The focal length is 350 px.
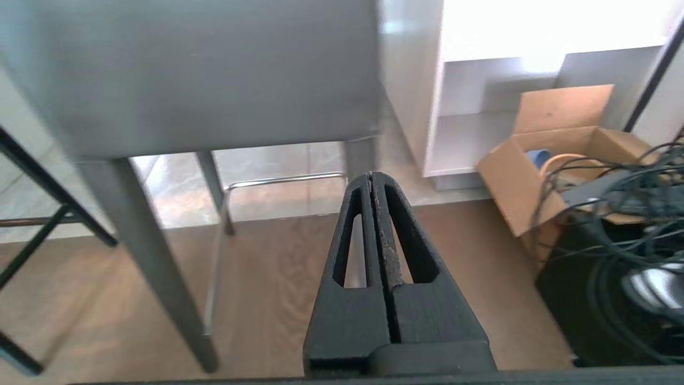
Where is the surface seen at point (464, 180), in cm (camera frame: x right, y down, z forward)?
(38.3, -5.1, 110.9)

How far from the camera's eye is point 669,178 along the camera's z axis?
62.1 centimetres

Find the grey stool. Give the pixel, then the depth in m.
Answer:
(193,75), 0.345 m

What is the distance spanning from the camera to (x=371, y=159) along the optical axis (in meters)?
0.43

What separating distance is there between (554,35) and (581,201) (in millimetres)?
402

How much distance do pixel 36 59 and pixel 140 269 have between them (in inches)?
12.35

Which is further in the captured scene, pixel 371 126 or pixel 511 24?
pixel 511 24

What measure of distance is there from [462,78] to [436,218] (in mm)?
514

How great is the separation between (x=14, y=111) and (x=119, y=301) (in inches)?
41.34

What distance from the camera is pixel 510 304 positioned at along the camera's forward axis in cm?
81.7

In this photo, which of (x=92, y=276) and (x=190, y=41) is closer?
(x=190, y=41)

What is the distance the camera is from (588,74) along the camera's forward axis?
3.469ft

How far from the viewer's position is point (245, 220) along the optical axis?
1.09 meters

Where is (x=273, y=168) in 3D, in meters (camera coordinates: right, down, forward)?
(-0.270, -0.106, 1.295)

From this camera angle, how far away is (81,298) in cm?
89.3

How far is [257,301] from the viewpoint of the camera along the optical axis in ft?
2.84

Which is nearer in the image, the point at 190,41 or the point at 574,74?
the point at 190,41

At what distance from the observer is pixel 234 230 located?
3.471 ft
